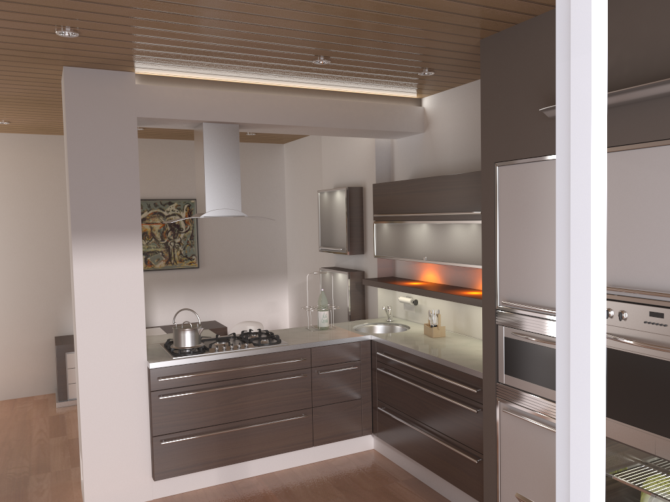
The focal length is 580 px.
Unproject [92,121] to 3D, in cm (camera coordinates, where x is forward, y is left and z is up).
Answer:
(347, 145, 78)

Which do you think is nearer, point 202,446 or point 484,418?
point 484,418

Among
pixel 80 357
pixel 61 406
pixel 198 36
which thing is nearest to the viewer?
pixel 198 36

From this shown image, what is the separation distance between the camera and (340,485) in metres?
3.86

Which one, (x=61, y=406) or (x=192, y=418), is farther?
(x=61, y=406)

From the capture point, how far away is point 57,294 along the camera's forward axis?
6.08m

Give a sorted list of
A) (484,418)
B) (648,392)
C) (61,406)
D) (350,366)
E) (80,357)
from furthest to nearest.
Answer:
(61,406) > (350,366) > (80,357) > (484,418) > (648,392)

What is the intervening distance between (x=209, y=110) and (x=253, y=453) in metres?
2.31

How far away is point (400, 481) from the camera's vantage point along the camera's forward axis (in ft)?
12.8

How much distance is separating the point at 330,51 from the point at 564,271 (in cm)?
290

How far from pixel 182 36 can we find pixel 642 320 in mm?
2459

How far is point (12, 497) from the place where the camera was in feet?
12.4

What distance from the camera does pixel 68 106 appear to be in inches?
134

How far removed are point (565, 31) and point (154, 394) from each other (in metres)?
3.53

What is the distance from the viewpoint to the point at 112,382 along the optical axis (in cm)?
358

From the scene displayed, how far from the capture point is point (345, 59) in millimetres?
3367

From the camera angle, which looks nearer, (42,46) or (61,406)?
(42,46)

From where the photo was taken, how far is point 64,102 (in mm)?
3468

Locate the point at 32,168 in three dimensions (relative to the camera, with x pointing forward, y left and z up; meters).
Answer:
(5.93, 3.09, 0.85)

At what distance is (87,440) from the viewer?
3527mm

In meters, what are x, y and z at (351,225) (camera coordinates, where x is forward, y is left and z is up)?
(5.11, -0.14, 0.22)

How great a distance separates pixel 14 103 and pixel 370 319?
3266 mm

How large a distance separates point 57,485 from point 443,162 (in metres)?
3.55
